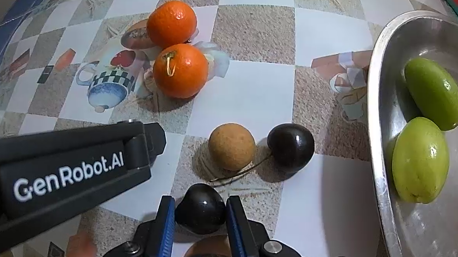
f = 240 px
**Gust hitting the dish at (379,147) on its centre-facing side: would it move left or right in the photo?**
Right

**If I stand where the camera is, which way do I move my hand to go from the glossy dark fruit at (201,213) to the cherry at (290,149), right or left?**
Right

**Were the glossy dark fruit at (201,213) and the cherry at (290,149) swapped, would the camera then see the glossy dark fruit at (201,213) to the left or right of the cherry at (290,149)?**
Right

